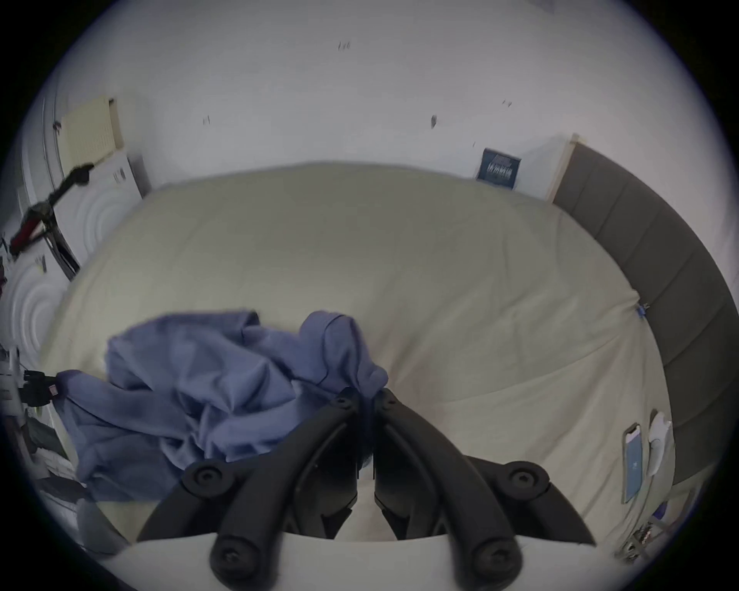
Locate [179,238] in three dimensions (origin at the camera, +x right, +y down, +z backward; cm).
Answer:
(-46.5, -14.1, -39.1)

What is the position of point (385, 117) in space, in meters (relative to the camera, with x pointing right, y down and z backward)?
(0.056, -0.648, -0.621)

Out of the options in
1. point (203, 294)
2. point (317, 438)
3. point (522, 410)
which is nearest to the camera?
point (317, 438)

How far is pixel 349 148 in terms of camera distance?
2.370 ft

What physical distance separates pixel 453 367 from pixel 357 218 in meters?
0.329

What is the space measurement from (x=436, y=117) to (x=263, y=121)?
2.209 ft

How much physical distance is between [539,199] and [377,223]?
736mm

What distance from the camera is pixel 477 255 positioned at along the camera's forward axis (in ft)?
1.176

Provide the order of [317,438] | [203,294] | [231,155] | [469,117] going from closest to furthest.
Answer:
[317,438] < [203,294] < [469,117] < [231,155]

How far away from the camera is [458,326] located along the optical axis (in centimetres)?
26.7

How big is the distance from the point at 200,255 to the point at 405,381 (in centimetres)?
43.2

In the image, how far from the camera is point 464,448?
6.92 inches

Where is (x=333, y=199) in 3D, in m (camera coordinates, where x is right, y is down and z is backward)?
(-0.087, -0.229, -0.483)

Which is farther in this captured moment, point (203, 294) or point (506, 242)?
point (506, 242)

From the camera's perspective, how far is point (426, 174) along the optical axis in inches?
25.78

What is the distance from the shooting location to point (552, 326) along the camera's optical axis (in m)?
0.261

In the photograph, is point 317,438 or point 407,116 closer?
point 317,438

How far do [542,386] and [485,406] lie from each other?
95 millimetres

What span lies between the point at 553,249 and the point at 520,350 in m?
0.326

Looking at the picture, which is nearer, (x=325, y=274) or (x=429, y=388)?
(x=429, y=388)

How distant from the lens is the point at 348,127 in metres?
0.659

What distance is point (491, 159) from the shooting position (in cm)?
67.7

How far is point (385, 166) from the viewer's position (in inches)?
27.76
